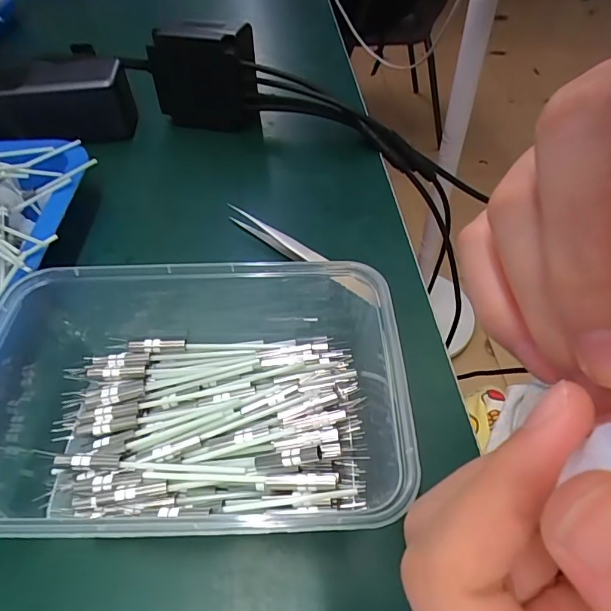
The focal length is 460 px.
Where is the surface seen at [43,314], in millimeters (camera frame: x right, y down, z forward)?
(-140, 5, 245)

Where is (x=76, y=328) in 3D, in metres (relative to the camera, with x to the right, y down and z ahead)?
(-0.119, 0.012, 0.237)

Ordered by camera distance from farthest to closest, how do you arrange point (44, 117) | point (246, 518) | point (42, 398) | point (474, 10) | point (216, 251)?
point (474, 10) → point (44, 117) → point (216, 251) → point (42, 398) → point (246, 518)

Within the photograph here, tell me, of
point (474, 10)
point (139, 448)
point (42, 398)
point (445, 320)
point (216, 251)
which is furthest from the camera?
point (445, 320)

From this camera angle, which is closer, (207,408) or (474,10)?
(207,408)

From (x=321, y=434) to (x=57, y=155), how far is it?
0.28 meters

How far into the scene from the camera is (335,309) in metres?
0.25

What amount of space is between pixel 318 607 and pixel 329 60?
2.024ft

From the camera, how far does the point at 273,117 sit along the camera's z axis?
15.96 inches

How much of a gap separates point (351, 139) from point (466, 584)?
370 mm

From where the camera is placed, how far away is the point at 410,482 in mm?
146

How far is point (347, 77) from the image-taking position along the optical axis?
671mm

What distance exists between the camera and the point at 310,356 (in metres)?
0.22

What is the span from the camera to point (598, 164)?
0.246 ft

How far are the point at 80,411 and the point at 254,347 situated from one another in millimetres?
87

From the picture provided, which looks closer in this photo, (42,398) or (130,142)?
(42,398)

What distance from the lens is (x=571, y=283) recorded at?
7.9cm

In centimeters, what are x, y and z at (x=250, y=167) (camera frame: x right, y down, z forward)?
(-4.6, -11.5, 38.2)

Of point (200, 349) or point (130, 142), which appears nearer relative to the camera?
point (200, 349)

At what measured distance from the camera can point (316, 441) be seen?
7.77 inches

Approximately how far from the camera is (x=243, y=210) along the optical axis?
31.2cm

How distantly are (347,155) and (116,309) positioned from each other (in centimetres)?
23.8
